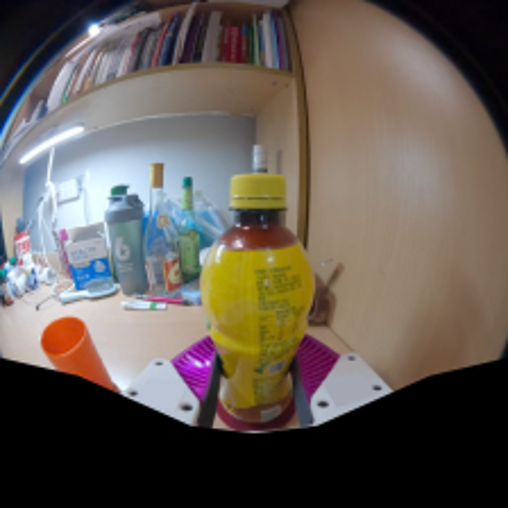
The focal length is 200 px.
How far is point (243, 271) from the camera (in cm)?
7.5
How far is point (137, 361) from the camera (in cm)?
20.3
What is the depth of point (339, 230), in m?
0.268
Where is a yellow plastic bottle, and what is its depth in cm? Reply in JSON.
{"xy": [257, 277], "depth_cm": 7.4}
